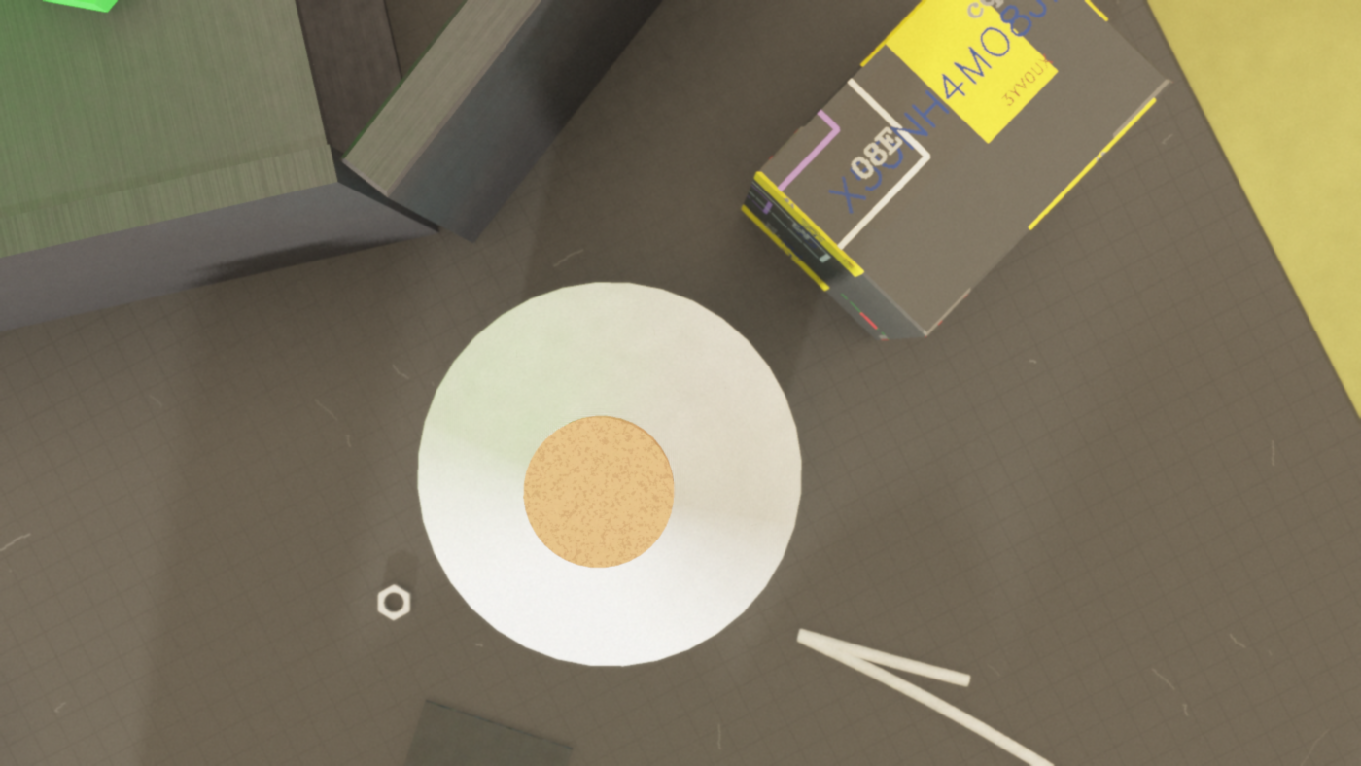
Query: Estimate, in the real 3D scene, the distance from the nut at x=391, y=612 to the box at x=948, y=152. Use centimetres. A rough figure will do.
Result: 26
Query: Pixel x=155, y=470 — depth? Use centimetres. A rough figure will do.
Result: 81
Query: Looking at this photo, what's the depth of the box at x=948, y=152? Use centimetres. A rough figure will do.
Result: 64
Query: Is the bottle at x=610, y=473 more than 110 cm from where the picture was taken?
Result: Nope
Query: Please report the distance between the lens and the nut at x=391, y=612. Use centimetres. A rough figure will do.
Result: 81
Query: Between pixel x=1240, y=235 and pixel x=106, y=144, which is nearer the lens?
Result: pixel x=106, y=144
Query: From the camera's point of view, which is nearer: pixel x=890, y=16 or pixel x=243, y=249?
Result: pixel x=243, y=249
